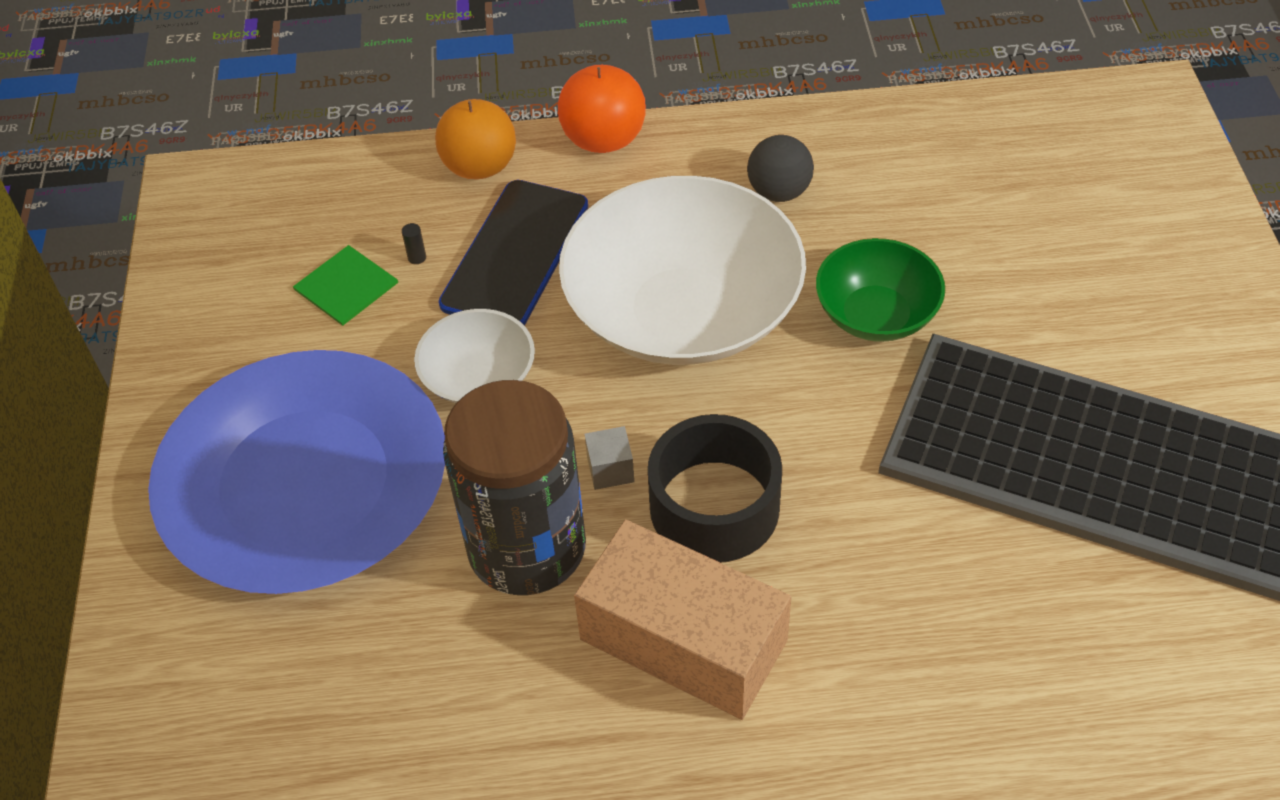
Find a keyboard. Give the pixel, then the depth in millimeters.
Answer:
(1094, 462), 1033 millimeters

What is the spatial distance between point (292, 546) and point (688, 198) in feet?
1.339

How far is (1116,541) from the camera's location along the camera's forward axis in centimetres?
100.1

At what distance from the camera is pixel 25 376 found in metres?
1.318

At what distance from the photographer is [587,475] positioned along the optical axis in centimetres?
106.2

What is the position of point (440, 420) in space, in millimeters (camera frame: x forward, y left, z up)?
(1071, 144, -15)

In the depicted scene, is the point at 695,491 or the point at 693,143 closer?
the point at 695,491

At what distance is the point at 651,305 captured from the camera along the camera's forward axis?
115.3 centimetres

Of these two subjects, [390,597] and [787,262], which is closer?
[390,597]

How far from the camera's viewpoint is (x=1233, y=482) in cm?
101.9

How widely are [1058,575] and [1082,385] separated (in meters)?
0.154

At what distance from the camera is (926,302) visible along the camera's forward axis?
3.712ft

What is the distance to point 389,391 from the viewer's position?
3.595 ft

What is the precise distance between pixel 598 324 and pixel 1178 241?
1.532 feet

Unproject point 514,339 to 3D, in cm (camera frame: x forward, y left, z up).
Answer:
(112.2, 9.5, 4.6)

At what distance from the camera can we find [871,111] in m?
1.284

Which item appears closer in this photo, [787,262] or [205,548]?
[205,548]

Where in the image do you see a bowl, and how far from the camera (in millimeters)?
(682, 269), 1174 millimeters

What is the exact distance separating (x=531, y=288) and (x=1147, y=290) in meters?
0.477
